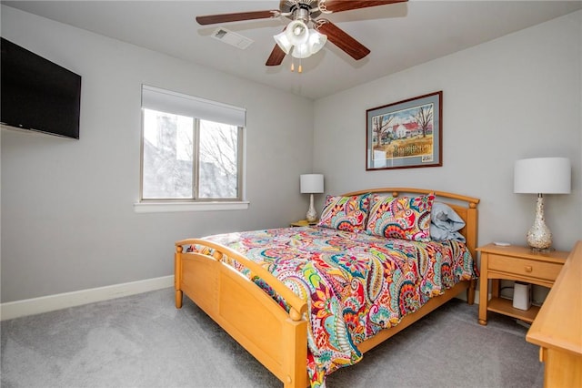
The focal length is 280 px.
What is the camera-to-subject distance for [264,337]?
1.48 meters

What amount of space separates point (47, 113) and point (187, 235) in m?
1.67

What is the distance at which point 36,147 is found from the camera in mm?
2381

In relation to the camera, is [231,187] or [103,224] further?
[231,187]

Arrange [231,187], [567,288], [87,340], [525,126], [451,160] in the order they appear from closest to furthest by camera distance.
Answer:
[567,288] → [87,340] → [525,126] → [451,160] → [231,187]

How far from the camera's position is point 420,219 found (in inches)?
101

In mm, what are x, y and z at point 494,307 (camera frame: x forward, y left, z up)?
(2291, -1650, -919)

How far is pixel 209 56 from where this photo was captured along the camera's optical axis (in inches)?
121

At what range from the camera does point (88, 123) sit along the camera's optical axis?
2615 millimetres

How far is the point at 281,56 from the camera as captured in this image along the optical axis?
7.16 ft

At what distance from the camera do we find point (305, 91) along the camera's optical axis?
406 centimetres

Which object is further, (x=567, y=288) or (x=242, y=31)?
(x=242, y=31)

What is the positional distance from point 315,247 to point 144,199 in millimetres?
1992

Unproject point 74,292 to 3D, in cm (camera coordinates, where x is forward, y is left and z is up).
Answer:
(257, 198, -90)

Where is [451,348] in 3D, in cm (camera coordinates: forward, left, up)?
(195, -111, -106)

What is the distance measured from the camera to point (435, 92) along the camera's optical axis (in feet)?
9.93

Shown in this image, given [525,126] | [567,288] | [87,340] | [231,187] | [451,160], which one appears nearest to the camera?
[567,288]

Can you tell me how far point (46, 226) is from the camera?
2451mm

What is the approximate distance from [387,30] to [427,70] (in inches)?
34.5

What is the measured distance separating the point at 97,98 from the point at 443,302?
3.60 meters

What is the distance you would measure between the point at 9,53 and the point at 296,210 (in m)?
3.28

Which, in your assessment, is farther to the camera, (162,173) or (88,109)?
(162,173)

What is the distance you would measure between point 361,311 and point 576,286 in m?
0.90
